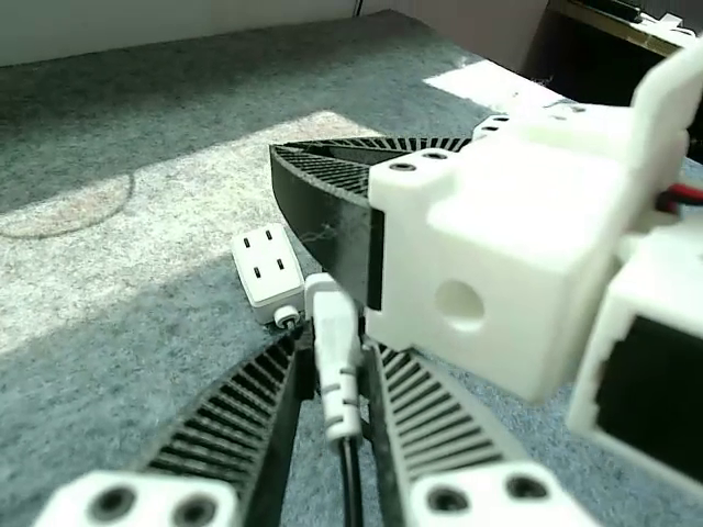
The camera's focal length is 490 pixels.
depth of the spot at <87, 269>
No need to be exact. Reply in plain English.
Estimated at 29 centimetres.
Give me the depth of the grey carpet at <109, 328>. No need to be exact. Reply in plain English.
I'd estimate 26 centimetres.
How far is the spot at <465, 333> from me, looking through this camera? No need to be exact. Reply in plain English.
About 10 centimetres from the camera.
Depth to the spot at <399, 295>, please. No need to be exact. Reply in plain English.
11 centimetres or so.
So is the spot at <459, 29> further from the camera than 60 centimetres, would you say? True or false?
true
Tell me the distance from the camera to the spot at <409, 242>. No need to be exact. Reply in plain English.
10 centimetres or so.
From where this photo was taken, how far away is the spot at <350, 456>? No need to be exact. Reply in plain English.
The spot at <350, 456> sits about 11 centimetres away.
